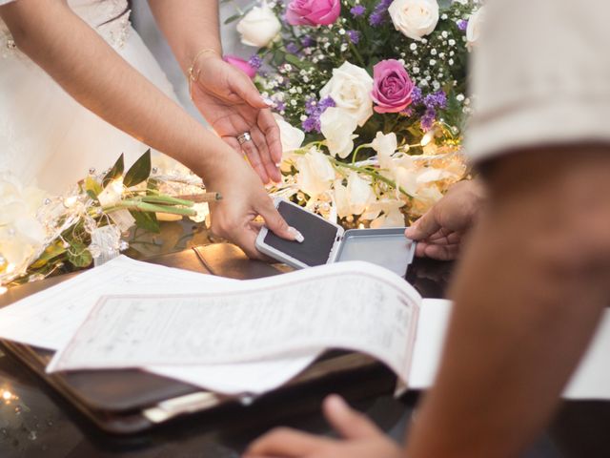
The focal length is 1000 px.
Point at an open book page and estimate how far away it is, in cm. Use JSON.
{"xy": [254, 322], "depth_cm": 82.8}
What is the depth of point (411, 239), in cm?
100.7
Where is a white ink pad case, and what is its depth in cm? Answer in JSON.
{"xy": [335, 242], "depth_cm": 101.3}
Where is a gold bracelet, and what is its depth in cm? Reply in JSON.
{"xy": [197, 71], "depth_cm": 120.9}
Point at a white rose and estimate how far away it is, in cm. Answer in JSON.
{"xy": [351, 91], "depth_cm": 114.6}
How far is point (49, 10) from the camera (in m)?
1.032
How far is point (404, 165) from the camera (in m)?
1.067
